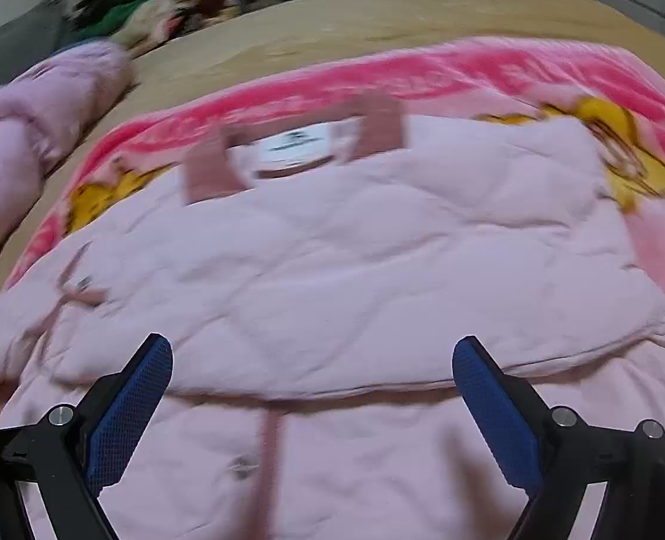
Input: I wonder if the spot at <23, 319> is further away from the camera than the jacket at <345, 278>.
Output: Yep
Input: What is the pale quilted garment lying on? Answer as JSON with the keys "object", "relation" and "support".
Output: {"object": "pale pink quilted jacket", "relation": "on", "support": "pink patterned blanket"}
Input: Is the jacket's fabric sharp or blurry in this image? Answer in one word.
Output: Blurry
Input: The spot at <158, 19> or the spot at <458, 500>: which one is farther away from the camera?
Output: The spot at <158, 19>
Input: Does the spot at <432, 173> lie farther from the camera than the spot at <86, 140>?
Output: Nope
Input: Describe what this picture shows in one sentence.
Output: A folded pale pink quilted jacket with darker pink trim lies on a pink and yellow patterned blanket, with two black gripper fingers with blue pads in the foreground.
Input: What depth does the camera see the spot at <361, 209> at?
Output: Roughly 238 millimetres
